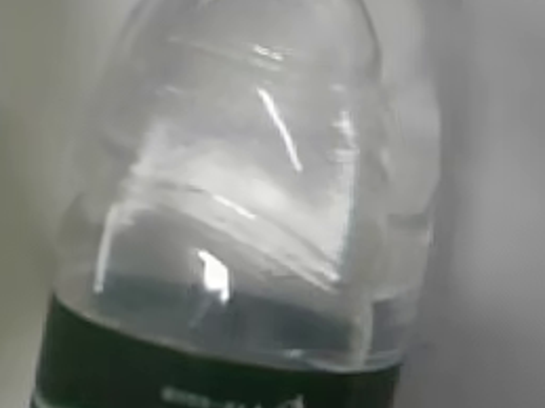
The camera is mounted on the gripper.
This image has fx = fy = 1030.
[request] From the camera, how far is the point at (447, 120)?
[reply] 199 mm
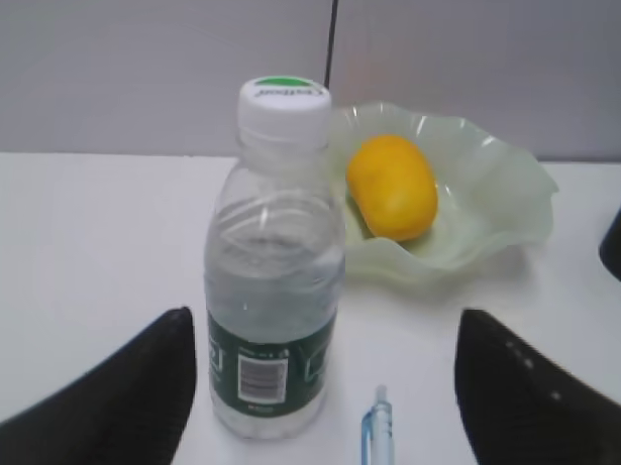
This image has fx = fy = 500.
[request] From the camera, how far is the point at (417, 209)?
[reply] 339 mm
